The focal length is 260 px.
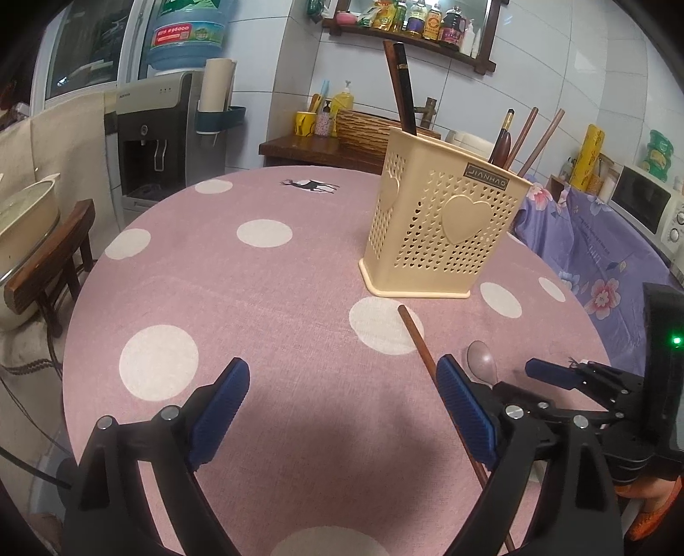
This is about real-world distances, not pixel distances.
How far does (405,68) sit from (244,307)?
0.781 feet

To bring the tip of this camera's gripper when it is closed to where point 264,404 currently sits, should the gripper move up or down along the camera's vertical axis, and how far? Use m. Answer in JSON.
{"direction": "down", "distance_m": 0.043}

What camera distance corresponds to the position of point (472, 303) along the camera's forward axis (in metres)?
0.29

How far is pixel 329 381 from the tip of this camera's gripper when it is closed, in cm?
6.0

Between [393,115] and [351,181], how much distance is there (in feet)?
2.42

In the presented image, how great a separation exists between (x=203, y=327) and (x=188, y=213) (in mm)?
221

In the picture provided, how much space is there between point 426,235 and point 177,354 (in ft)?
0.75

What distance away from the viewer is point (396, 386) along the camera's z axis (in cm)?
18.7

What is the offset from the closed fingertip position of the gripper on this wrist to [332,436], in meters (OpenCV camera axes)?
(-0.006, 0.061, 0.018)

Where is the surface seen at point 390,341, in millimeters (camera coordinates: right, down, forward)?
(41, 47, 219)

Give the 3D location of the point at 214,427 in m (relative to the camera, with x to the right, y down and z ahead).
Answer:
(-0.043, 0.048, 0.072)

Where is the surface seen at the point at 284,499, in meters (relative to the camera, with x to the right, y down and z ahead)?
(-0.033, 0.121, 0.110)

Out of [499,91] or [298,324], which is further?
[499,91]

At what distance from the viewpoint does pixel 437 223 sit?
0.21m

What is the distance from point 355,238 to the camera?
347 mm

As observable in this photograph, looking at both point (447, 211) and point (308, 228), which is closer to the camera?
point (447, 211)

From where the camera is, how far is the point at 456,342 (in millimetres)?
232

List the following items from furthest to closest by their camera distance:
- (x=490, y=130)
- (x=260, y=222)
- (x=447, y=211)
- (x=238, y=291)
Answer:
(x=490, y=130)
(x=260, y=222)
(x=238, y=291)
(x=447, y=211)

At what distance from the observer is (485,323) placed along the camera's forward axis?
0.26 m

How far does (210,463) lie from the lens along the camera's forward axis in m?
0.12

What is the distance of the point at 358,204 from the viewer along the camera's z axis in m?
0.44

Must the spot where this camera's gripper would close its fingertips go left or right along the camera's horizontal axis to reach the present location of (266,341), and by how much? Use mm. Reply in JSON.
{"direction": "left", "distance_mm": 59}

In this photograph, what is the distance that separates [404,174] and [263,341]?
171 mm

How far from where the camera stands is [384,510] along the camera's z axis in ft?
0.37

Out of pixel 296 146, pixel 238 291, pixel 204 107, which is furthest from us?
pixel 296 146

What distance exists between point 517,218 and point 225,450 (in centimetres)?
93.6

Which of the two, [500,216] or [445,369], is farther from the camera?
[500,216]
